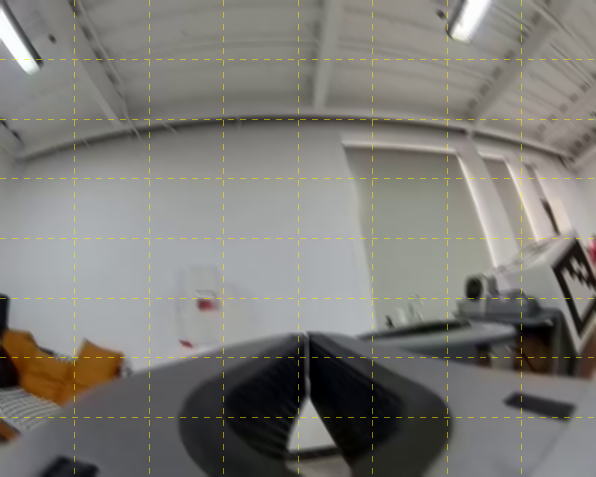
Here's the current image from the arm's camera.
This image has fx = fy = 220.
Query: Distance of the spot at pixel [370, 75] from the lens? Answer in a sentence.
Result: Seen from the camera, the spot at pixel [370, 75] lies at a depth of 1.69 m.
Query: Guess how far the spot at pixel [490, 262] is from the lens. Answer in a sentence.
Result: The photo places the spot at pixel [490, 262] at a depth of 1.78 m.
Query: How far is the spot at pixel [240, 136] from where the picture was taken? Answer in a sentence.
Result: The depth of the spot at pixel [240, 136] is 1.95 m.
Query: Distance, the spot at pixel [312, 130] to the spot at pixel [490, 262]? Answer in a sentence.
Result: Going straight from the spot at pixel [312, 130] to the spot at pixel [490, 262] covers 2.23 m.
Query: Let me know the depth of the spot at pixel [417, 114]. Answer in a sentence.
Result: From where the picture was taken, the spot at pixel [417, 114] is about 1.94 m away.
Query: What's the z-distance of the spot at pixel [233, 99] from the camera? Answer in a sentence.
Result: The distance from the camera to the spot at pixel [233, 99] is 1.89 m.
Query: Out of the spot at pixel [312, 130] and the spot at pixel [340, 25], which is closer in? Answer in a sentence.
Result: Of the two, the spot at pixel [312, 130] and the spot at pixel [340, 25], the one nearest the camera is the spot at pixel [340, 25].
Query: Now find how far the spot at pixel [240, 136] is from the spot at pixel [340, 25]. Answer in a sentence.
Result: Measured in 3D, the distance from the spot at pixel [340, 25] to the spot at pixel [240, 136] is 1.28 m.
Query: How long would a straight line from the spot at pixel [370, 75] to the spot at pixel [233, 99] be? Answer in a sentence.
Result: The straight-line distance between the spot at pixel [370, 75] and the spot at pixel [233, 99] is 1.34 m.
